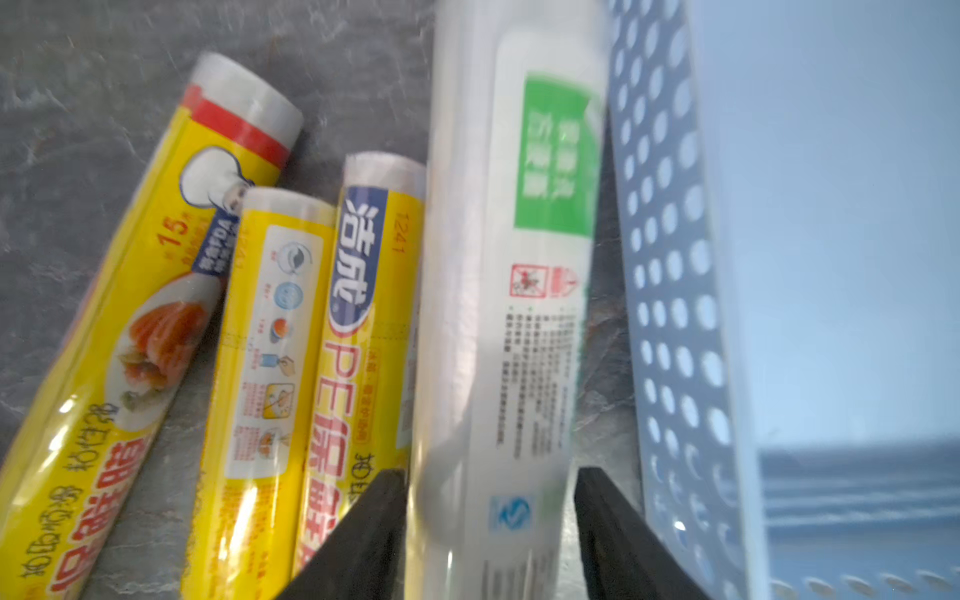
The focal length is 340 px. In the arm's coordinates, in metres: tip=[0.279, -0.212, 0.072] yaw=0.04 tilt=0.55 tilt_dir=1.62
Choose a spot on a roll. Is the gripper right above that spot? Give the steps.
Roll: pixel (91, 423)
Going straight down, the gripper lands at: (482, 486)
Error right in the image ≈ -0.153 m
Error up in the image ≈ 0.008 m
Image right, in the arm's axes = (cos(yaw), sin(yaw)) = (cos(0.04), sin(0.04)) = (0.999, 0.040)
Image up, in the arm's axes = (-sin(yaw), cos(yaw)) = (-0.040, 0.999)
Move = error right × image right + error up × image up = -0.153 × (0.999, 0.040) + 0.008 × (-0.040, 0.999) = (-0.153, 0.002) m
New position = tip + move = (0.279, -0.212) + (-0.153, 0.002) = (0.126, -0.210) m
Length of the move = √((-0.153)² + 0.002²) = 0.153 m
Lined up (within 0.02 m)? 0.153 ≥ 0.02, so no
